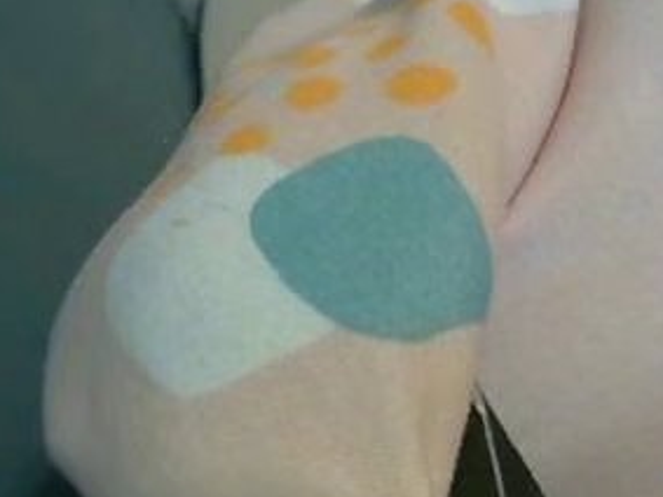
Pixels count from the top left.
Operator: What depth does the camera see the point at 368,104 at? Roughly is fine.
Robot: Approximately 4 inches.
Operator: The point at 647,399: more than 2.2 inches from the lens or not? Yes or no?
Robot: Yes
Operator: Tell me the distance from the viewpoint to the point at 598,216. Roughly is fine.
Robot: 4 inches, roughly.
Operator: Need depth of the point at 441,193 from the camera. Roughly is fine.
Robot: 3 inches from the camera.
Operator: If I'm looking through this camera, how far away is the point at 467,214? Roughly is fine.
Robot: Looks like 3 inches.
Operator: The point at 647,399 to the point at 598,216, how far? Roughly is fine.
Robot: Around 1 inch.
